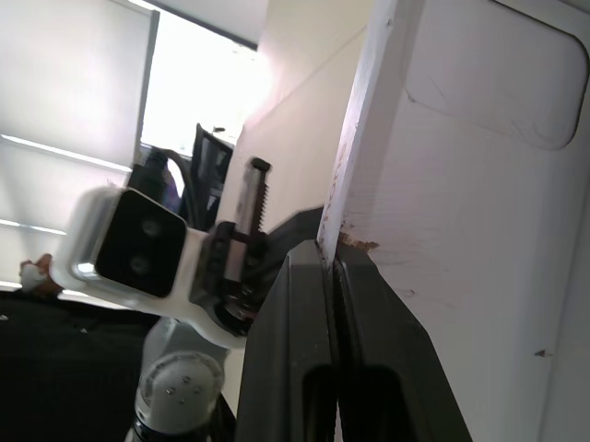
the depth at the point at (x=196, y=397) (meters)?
0.252 meters
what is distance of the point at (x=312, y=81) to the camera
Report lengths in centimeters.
46.9 centimeters
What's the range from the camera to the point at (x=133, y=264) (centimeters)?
15.6 centimeters
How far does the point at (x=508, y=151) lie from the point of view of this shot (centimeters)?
13.2 centimeters
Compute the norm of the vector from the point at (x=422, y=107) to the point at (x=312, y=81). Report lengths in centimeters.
37.7 centimeters
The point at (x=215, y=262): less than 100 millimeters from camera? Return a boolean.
false
